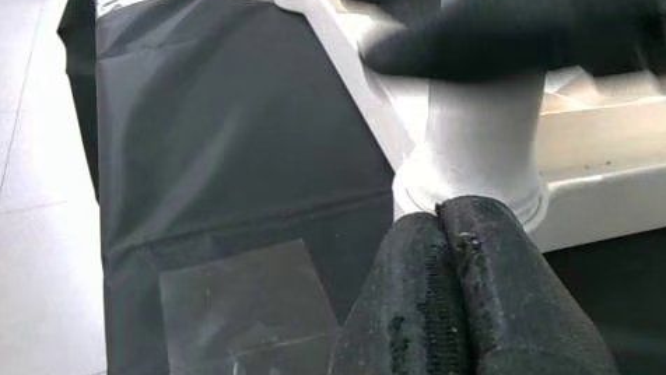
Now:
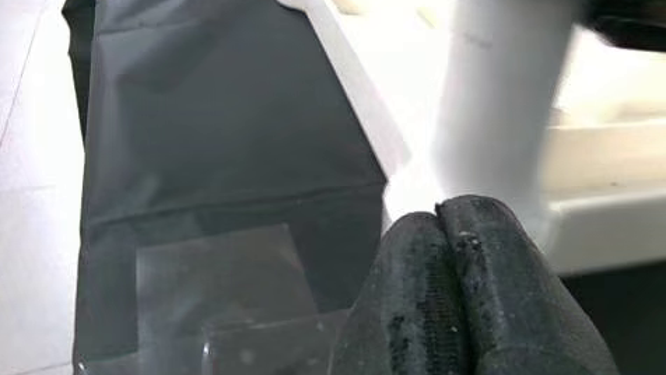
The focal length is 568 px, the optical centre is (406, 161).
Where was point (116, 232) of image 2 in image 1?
[138, 258]
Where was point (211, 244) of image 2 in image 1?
[231, 264]
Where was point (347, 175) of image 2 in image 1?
[357, 186]
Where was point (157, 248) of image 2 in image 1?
[179, 272]
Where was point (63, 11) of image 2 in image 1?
[59, 31]
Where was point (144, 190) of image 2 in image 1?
[161, 214]
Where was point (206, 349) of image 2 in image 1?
[235, 369]
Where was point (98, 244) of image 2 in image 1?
[121, 271]
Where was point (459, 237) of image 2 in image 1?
on the gripper
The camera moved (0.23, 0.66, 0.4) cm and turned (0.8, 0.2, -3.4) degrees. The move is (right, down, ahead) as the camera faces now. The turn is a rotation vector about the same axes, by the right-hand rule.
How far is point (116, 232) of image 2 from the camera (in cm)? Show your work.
Match in image 1: (138, 258)
Lens distortion: small
Without the rotation = (138, 258) rotated by (-0.8, -0.2, 3.4) degrees = (129, 250)
Shift in y = 250 − 232 = 18 px
Pixels from centre = 250 − 161 = 89 px
Depth = (focal length × move down − pixels from centre × move ahead) ÷ shift = (568 × 0.66 − 89 × 0.4) ÷ 18 = (374.88 − 35.6) ÷ 18 = 339.28 ÷ 18 = 18.8 cm
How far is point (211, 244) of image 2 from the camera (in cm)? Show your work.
Match in image 1: (231, 264)
Lens distortion: small
Without the rotation = (231, 264) rotated by (-0.8, -0.2, 3.4) degrees = (222, 262)
Shift in y = 262 − 244 = 18 px
Pixels from centre = 262 − 161 = 101 px
Depth = (focal length × move down − pixels from centre × move ahead) ÷ shift = (568 × 0.66 − 101 × 0.4) ÷ 18 = (374.88 − 40.4) ÷ 18 = 334.48 ÷ 18 = 18.6 cm
